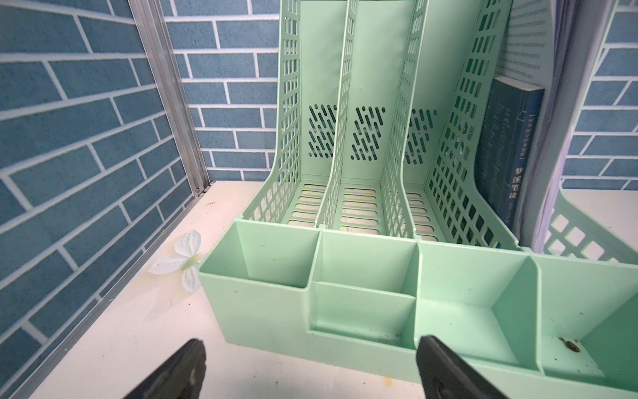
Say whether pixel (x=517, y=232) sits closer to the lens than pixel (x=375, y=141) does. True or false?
True.

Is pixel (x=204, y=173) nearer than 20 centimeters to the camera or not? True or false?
False.

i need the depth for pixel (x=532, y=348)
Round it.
16 centimeters.

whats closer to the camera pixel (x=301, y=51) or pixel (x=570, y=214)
Pixel (x=570, y=214).

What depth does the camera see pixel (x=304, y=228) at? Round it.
20 centimeters.

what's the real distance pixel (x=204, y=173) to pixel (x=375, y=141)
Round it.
38 centimeters.

